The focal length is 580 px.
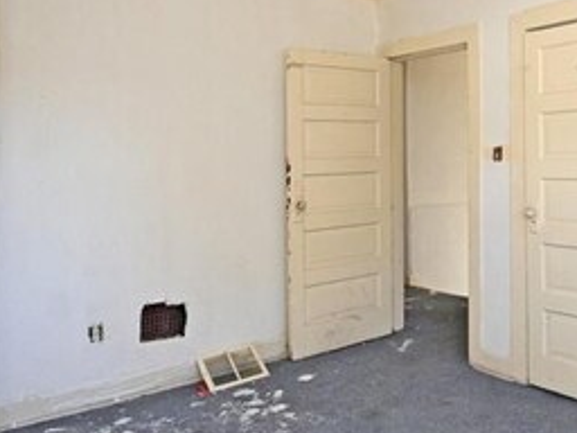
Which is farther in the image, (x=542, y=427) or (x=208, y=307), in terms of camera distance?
(x=208, y=307)

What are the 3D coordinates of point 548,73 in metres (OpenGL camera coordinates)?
(1.44, 0.79, -2.95)

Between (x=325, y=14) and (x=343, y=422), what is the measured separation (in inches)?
103

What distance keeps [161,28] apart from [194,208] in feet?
3.48

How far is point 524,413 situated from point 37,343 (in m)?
2.46

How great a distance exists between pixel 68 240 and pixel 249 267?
103cm

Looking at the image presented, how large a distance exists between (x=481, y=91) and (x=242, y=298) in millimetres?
1976

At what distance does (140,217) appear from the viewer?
3.54 meters

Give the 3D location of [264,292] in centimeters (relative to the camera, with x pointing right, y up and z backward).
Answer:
(-10, -47, -395)

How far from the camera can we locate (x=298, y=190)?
12.6ft

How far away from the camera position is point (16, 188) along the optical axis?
325 cm

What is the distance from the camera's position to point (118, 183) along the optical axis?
3.47 m

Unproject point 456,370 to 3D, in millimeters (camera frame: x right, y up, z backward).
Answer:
(1050, -939, -3538)

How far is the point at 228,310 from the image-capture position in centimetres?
384

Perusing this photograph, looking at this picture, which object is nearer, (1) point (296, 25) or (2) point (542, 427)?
(2) point (542, 427)

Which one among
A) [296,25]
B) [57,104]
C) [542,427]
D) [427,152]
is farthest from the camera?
[427,152]

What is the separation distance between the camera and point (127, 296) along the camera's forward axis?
354cm

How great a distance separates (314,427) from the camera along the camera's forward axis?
296 cm

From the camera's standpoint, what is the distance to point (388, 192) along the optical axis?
4208 millimetres

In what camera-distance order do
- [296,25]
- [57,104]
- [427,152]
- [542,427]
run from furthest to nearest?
[427,152] > [296,25] > [57,104] > [542,427]

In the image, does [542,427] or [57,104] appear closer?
[542,427]

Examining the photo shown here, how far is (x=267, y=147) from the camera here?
3886mm

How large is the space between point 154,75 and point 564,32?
7.57 ft
